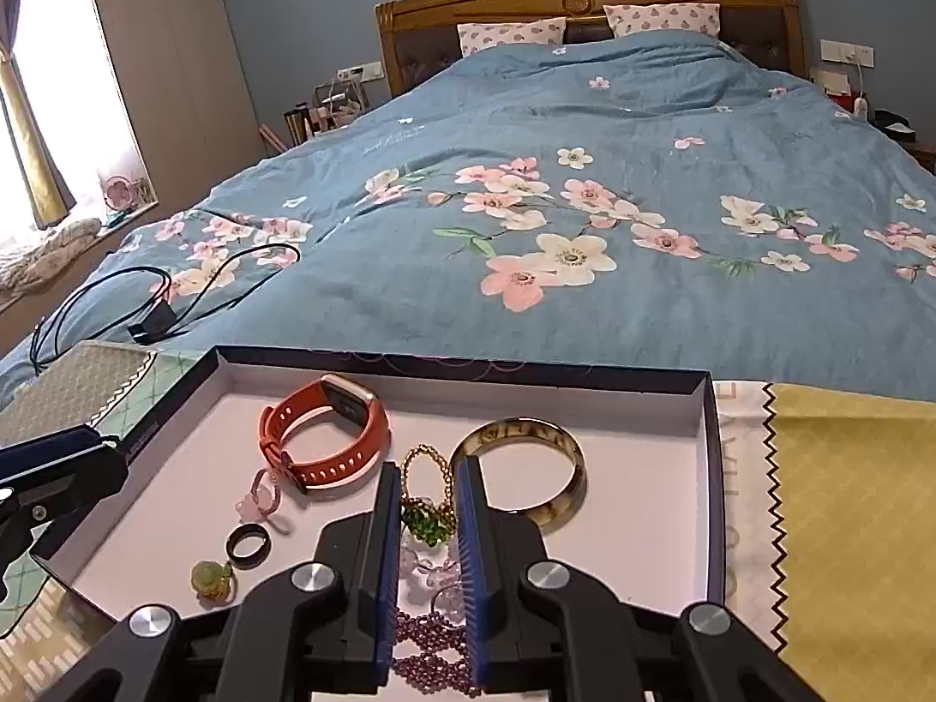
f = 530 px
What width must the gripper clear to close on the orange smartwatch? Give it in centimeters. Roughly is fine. 6
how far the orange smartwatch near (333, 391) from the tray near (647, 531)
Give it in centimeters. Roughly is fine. 17
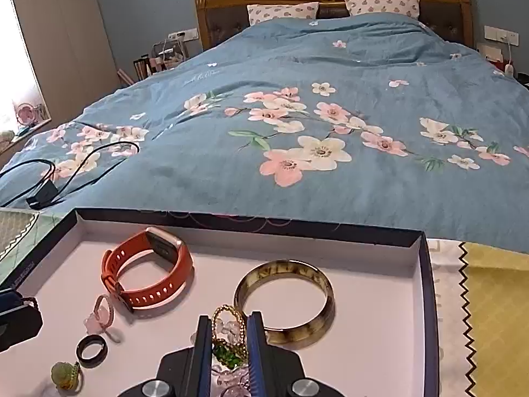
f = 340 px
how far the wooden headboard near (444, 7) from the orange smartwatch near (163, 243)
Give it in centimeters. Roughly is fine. 210
